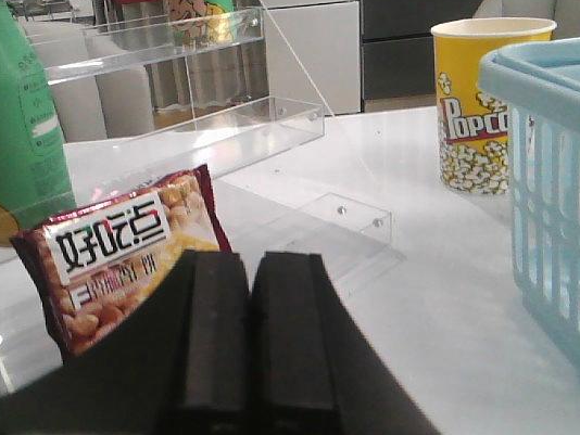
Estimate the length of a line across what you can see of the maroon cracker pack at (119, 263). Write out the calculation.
Actual size: about 13.2 cm
Opposite edges: (40, 295), (219, 224)
Size in the image = sqrt((219 - 40)^2 + (295 - 224)^2) = 193 px
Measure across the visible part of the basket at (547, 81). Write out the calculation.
Actual size: about 20.4 cm
Opposite edges: (539, 42), (539, 320)
Size in the image = 320 - 42 = 278 px
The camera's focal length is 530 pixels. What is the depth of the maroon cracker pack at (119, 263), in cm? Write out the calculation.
Depth = focal length * actual size / size in the image = 530 * 13.2 / 193 = 36.2 cm
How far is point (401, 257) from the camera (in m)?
0.50
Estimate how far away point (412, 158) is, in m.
0.72
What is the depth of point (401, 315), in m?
0.42
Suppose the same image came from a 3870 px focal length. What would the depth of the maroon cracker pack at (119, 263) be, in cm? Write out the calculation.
Depth = focal length * actual size / size in the image = 3870 * 13.2 / 193 = 264.7 cm
